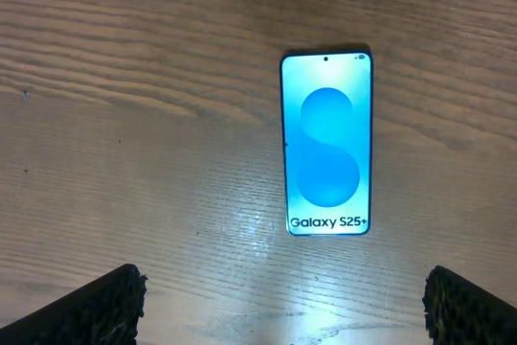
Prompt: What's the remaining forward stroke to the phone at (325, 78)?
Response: The gripper's remaining advance to be level with the phone at (325, 78) is 7.6 inches.

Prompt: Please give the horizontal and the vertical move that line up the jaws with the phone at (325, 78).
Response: To aim the arm at the phone at (325, 78), jog it 1.3 inches right and 1.2 inches up.

